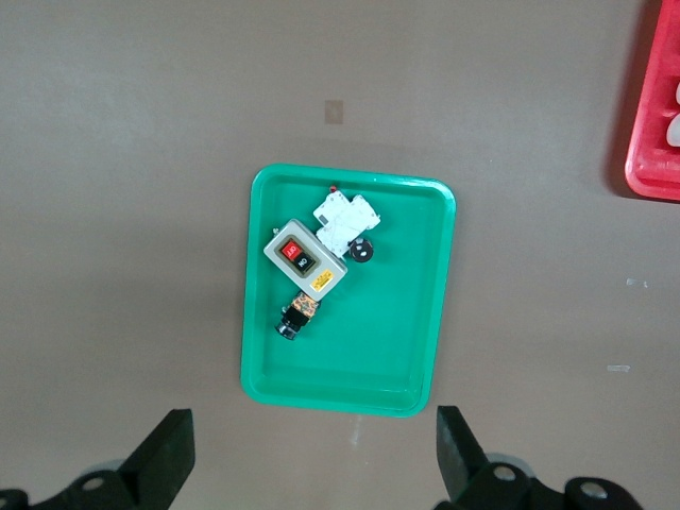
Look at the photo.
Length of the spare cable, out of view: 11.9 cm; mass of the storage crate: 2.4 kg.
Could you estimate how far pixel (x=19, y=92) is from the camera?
Roughly 21.3 in
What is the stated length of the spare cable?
11.9 cm
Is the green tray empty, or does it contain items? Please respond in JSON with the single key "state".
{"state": "contains items"}
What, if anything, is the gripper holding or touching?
Nothing
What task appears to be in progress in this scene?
Picking or sorting small electrical parts
